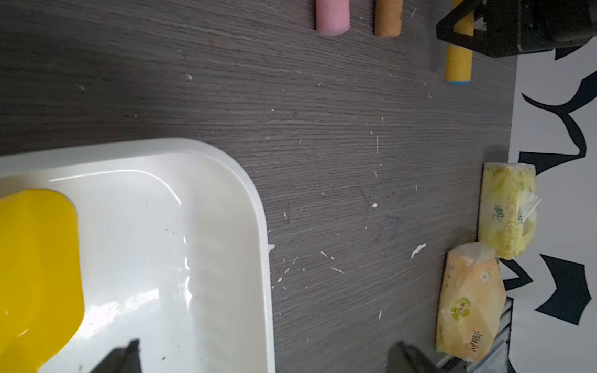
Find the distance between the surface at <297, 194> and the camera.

Estimated at 28.7 cm.

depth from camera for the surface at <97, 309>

It's about 17.9 cm away.

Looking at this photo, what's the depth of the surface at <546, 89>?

Close to 64.2 cm.

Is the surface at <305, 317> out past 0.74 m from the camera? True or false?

false

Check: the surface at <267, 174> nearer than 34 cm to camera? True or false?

true

